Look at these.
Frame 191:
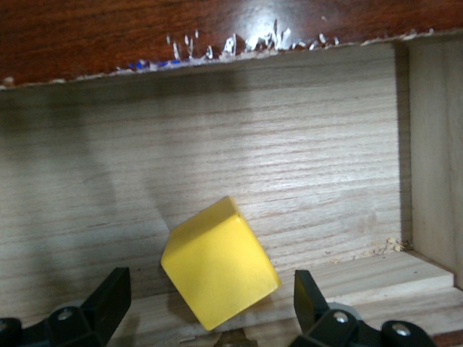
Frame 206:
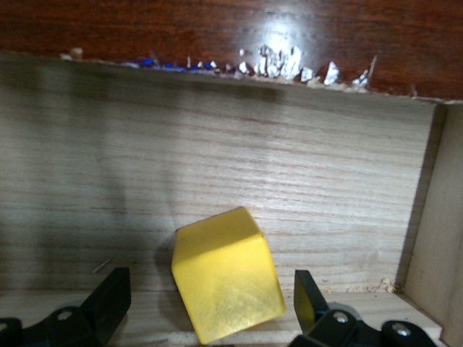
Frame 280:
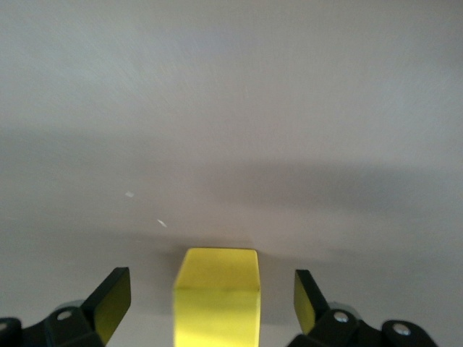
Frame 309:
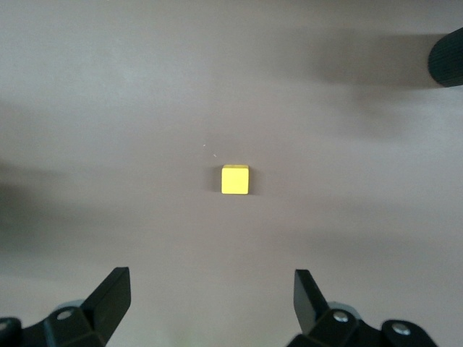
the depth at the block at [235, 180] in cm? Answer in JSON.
{"value_cm": 52.3}
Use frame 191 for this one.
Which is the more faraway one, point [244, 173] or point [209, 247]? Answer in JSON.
{"value": "point [244, 173]"}
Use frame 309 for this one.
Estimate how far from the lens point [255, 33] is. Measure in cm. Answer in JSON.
{"value_cm": 53.0}
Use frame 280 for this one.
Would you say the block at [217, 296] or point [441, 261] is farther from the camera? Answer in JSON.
{"value": "point [441, 261]"}
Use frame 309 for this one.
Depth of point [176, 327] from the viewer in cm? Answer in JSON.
{"value_cm": 64.9}
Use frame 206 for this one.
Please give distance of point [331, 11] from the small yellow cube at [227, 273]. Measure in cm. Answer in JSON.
{"value_cm": 11.8}
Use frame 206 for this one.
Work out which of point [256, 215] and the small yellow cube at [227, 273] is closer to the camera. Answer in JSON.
{"value": "small yellow cube at [227, 273]"}
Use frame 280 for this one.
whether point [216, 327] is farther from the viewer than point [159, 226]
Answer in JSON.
{"value": false}
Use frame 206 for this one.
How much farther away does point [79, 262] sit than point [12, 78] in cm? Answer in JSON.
{"value_cm": 2.4}
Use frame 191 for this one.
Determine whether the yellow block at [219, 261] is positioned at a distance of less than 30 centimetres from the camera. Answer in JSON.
{"value": true}
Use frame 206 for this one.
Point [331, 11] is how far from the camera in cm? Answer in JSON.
{"value_cm": 8.6}
